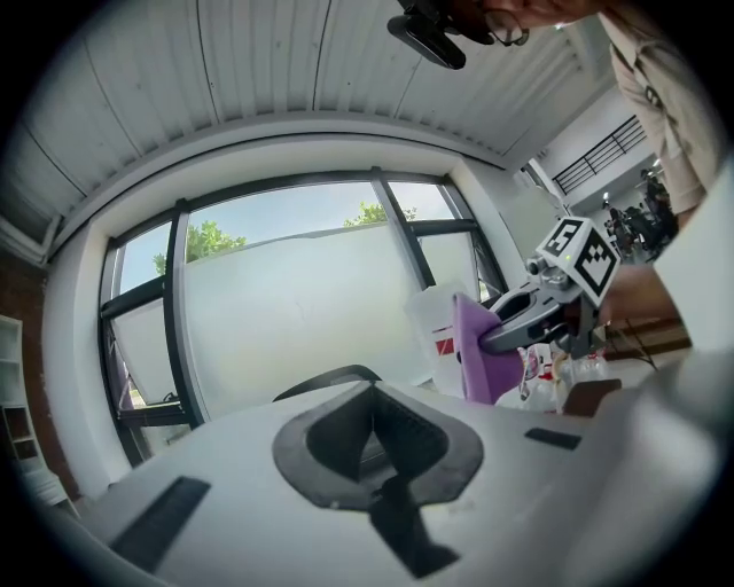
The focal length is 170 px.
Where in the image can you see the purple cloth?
(476, 357)

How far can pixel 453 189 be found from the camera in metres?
1.624

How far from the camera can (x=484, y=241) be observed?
1477mm

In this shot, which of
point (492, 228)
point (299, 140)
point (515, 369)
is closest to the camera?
point (515, 369)

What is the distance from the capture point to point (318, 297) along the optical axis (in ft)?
3.472

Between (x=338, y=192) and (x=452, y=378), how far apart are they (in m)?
1.486

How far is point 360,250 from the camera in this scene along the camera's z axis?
1207 millimetres

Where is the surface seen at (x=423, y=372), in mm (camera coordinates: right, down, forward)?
(387, 555, 1110)

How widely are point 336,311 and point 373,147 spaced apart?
4.339ft

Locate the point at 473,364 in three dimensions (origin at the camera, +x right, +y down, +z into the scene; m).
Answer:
(0.122, 0.084, 0.175)

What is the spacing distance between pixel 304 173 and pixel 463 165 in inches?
62.05

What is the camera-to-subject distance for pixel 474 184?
4.619ft

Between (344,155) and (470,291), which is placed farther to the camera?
(470,291)

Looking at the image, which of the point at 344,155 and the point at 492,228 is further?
the point at 492,228

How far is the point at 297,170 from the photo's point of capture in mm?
1172

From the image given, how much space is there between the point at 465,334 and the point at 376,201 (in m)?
1.460

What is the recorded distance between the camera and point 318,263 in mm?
1110

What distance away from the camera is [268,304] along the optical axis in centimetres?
97.3
